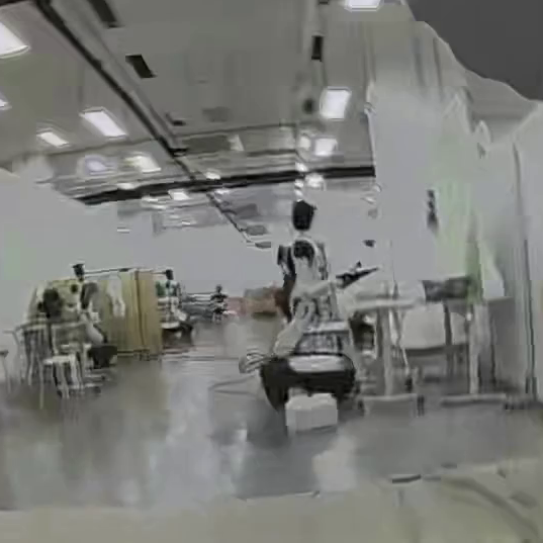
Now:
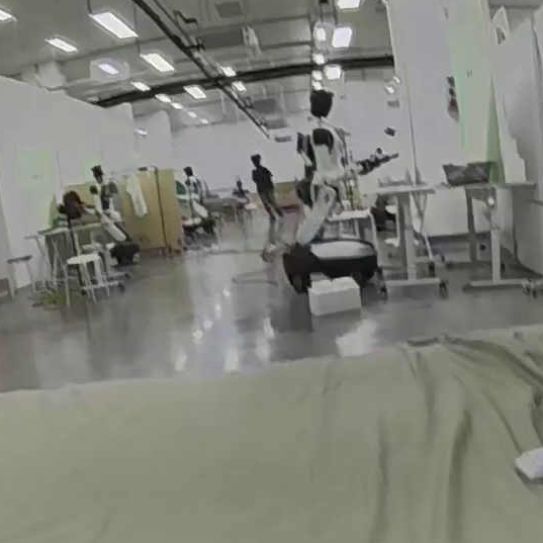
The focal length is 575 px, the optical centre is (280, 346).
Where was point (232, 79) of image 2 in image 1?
[215, 183]
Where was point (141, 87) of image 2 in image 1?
[126, 186]
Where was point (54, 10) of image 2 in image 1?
[46, 103]
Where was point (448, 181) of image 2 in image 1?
[426, 296]
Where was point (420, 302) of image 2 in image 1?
[397, 419]
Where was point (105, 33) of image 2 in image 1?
[94, 131]
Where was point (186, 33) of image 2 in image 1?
[173, 136]
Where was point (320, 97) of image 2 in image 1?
[302, 209]
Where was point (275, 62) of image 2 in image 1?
[258, 168]
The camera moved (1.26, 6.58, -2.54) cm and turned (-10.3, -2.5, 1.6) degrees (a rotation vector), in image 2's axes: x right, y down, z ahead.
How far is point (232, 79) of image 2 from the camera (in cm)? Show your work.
Match in image 1: (215, 183)
Lens distortion: too large to triangulate
Depth by eye ≈ 689.2 cm
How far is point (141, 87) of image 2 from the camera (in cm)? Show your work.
Match in image 1: (126, 186)
Lens distortion: too large to triangulate
Depth by eye ≈ 706.6 cm
